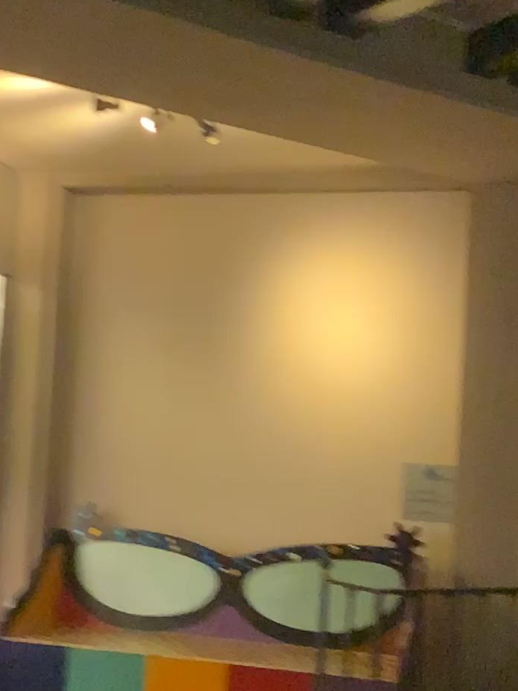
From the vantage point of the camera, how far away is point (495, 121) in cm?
421

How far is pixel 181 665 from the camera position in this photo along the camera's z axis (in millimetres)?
4668

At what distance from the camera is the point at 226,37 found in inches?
138

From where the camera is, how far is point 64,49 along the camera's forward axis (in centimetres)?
365

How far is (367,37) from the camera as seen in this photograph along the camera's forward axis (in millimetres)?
3598
